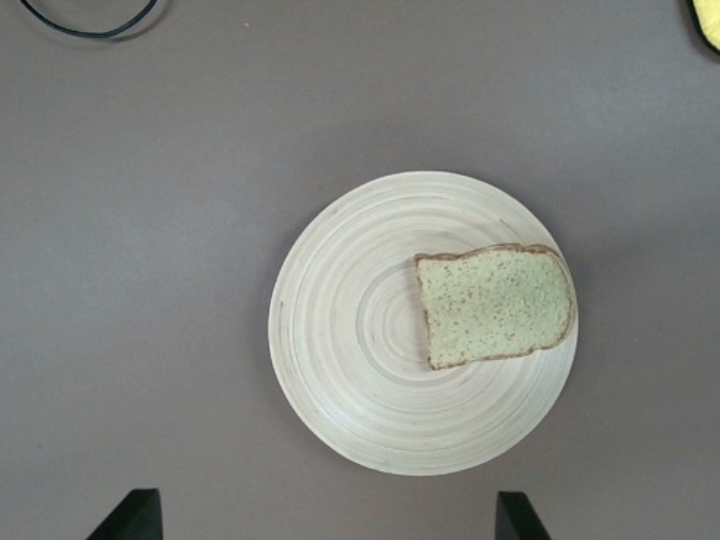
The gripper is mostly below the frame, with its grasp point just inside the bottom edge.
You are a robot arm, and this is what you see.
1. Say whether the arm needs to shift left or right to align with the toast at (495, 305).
right
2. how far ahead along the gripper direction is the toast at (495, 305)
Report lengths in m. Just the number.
0.395
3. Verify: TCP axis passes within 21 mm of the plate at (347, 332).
yes
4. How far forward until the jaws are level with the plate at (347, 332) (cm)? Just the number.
42.1
